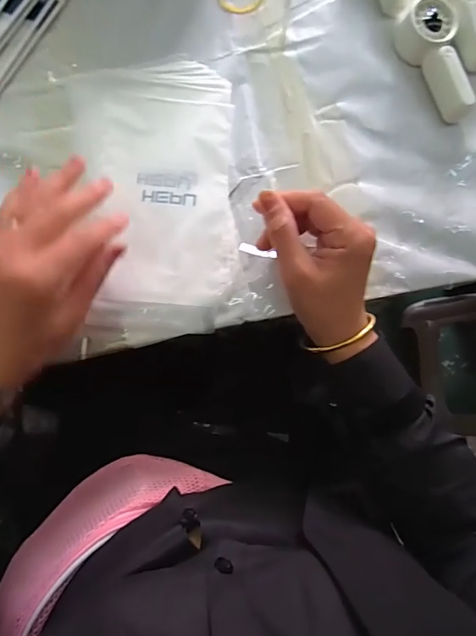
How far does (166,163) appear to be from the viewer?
39.3 centimetres

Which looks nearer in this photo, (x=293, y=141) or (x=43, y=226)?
(x=43, y=226)

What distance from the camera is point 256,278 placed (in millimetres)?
382

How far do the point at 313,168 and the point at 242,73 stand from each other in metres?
0.113

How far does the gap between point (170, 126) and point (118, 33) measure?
10.5cm

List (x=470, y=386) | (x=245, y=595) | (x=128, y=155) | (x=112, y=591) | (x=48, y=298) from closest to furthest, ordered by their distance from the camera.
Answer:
(x=245, y=595)
(x=112, y=591)
(x=48, y=298)
(x=128, y=155)
(x=470, y=386)

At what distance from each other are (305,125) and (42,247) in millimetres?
263

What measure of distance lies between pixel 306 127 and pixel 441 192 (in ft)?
0.462

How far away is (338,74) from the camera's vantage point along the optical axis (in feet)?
1.356

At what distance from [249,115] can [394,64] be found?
15.2 centimetres

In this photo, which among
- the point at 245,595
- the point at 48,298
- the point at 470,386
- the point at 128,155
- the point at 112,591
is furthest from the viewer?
the point at 470,386

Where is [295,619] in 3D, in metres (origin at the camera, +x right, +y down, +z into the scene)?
(0.029, 0.149, 0.213)

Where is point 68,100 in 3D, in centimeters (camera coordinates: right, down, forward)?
(-15.4, -19.9, 40.2)

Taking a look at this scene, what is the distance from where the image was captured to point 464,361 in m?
1.116

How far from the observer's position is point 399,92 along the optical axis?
1.354 ft

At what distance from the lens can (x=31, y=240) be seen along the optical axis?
0.945 feet

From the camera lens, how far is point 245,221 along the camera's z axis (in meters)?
0.391

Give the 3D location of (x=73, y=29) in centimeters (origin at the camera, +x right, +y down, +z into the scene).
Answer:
(-15.2, -26.8, 40.9)

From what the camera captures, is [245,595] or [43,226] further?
[43,226]

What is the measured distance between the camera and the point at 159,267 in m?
0.374

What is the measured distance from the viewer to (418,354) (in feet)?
3.349

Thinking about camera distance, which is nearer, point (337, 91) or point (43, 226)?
point (43, 226)

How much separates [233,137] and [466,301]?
718mm
